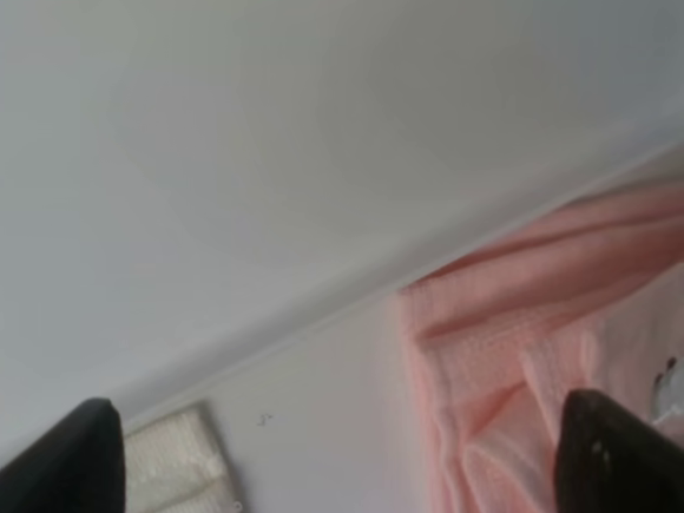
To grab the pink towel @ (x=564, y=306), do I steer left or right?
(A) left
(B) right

B

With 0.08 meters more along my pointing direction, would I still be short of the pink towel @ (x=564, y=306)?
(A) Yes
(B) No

A

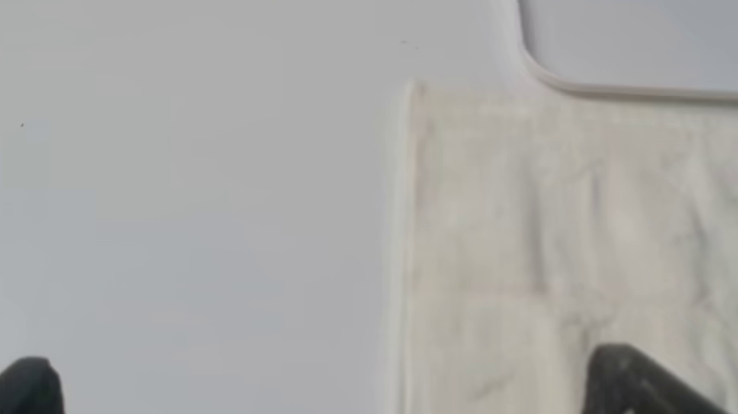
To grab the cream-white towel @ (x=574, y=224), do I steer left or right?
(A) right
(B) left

A

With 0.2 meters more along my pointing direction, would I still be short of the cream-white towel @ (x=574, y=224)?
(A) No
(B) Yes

B

